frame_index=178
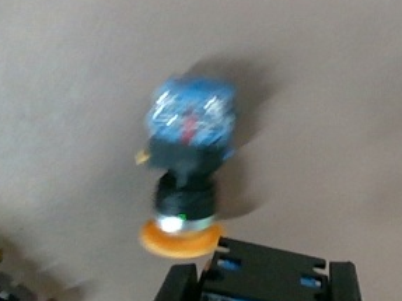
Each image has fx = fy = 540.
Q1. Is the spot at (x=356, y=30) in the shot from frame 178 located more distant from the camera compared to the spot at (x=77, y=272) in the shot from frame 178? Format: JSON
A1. {"result": false}

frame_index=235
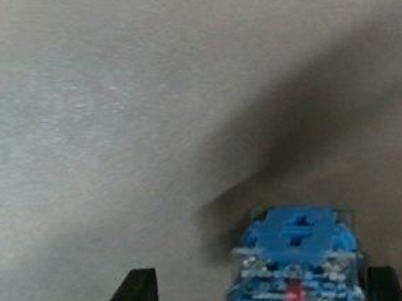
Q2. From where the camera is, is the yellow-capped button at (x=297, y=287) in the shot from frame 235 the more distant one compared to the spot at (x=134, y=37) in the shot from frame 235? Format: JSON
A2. {"result": false}

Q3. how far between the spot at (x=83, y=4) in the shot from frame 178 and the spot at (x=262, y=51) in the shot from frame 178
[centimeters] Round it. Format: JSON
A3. {"result_cm": 9}

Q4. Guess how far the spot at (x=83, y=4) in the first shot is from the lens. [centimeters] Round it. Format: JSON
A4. {"result_cm": 26}

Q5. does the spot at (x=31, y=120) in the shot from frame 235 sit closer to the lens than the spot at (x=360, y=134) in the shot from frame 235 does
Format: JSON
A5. {"result": false}

